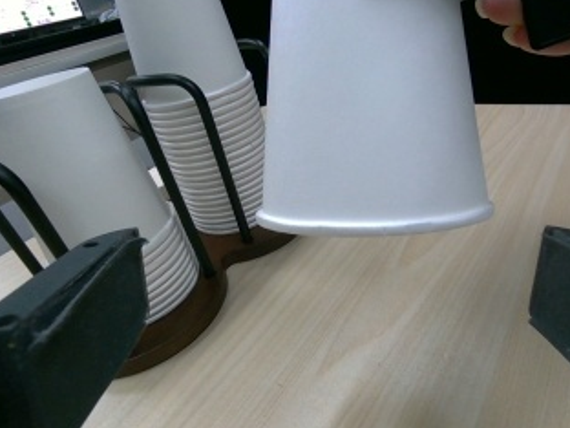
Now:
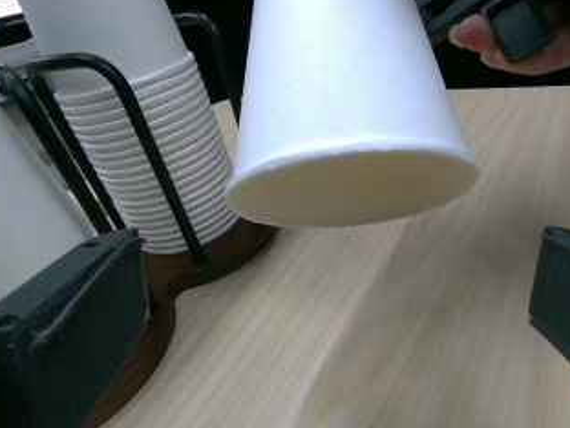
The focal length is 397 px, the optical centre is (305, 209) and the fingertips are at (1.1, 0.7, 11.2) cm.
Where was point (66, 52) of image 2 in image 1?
[159, 72]
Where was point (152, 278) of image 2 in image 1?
[209, 252]
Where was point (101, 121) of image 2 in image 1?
[178, 125]
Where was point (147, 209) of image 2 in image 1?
[207, 196]
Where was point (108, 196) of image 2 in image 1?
[176, 184]
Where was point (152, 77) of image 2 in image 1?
[220, 92]
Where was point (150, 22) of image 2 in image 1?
[220, 47]
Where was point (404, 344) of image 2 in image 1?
[410, 308]
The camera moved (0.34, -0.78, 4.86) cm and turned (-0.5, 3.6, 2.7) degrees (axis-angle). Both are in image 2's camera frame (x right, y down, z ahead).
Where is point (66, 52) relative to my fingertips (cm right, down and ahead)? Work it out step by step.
Same point in image 1: (159, 72)
Lens distortion: small
Without the rotation = (159, 72) rotated by (0.5, -3.6, -2.7) degrees = (123, 72)
Disparity in x = 123 - 66 = 57 px
Pixels from centre = 123 - 305 = -182 px
Depth = (focal length * move right - pixels from centre * move ahead) / disparity = (397 * 0.34 - (-182) * 4.86) / 57 = (134.98 - (-884.52)) / 57 = 1019.5 / 57 = 17.9 cm
Right of the camera ≈ -10.9 cm
Down from the camera ≈ -7.2 cm
Offset = (right, down, depth) - fingertips = (-10.9, -7.2, 17.9) - (1.1, 0.7, 11.2) = (-12.0, -7.9, 6.7) cm
Between the fingers? no
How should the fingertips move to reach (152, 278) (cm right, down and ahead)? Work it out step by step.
Same point in image 1: (209, 252)
Lens distortion: small
Without the rotation = (209, 252) rotated by (0.5, -3.6, -2.7) degrees = (184, 254)
Disparity in x = 184 - 152 = 32 px
Pixels from centre = 184 - 305 = -121 px
Depth = (focal length * move right - pixels from centre * move ahead) / disparity = (397 * 0.34 - (-121) * 4.86) / 32 = (134.98 - (-588.06)) / 32 = 723.04 / 32 = 22.6 cm
Right of the camera = (x - centre x) * depth / focal length = (152 - 305) * 22.6 / 397 = -8.7 cm
Down from the camera = (y - centre y) * depth / focal length = (278 - 209) * 22.6 / 397 = 3.9 cm
Offset = (right, down, depth) - fingertips = (-8.7, 3.9, 22.6) - (1.1, 0.7, 11.2) = (-9.8, 3.2, 11.4) cm
Between the fingers? no
